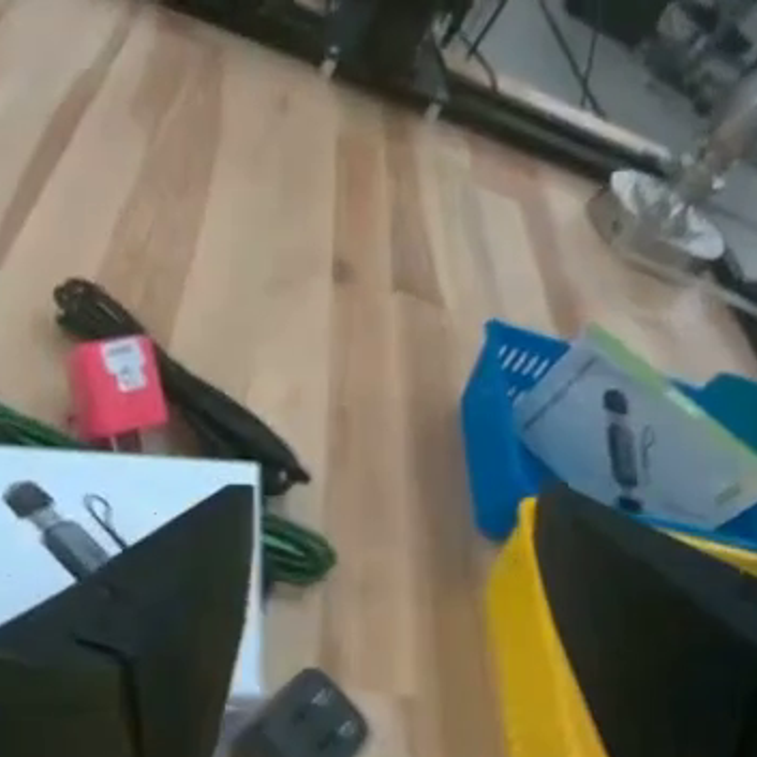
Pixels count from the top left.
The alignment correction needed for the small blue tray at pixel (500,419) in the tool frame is 0.073 m to the right and 0.078 m down.
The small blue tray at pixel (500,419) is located 0.246 m from the end effector's fingertips.
